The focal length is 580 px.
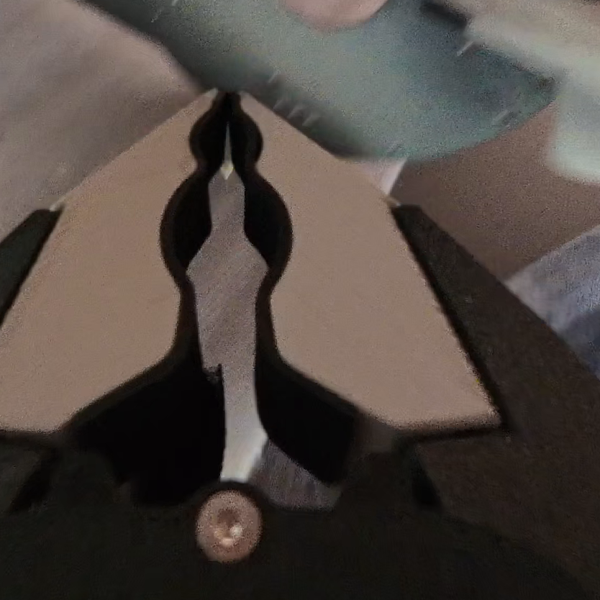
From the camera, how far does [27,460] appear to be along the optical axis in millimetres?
64

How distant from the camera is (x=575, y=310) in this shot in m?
1.83

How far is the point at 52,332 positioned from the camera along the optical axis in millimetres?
74

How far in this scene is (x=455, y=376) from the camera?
7.6cm

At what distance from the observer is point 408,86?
0.622 ft

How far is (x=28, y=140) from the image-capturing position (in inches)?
7.38

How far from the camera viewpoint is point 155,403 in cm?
7.2

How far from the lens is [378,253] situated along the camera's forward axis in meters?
0.09
